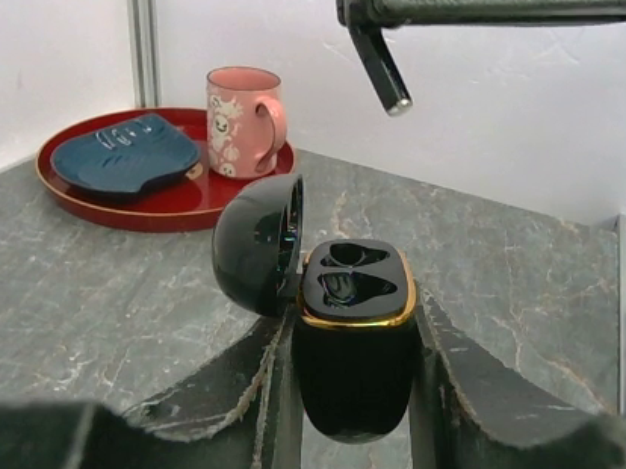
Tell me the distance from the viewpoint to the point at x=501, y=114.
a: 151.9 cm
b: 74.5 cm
b
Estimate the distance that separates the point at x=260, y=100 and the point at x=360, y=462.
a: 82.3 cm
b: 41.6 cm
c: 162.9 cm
b
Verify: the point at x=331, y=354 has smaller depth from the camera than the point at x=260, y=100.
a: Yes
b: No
a
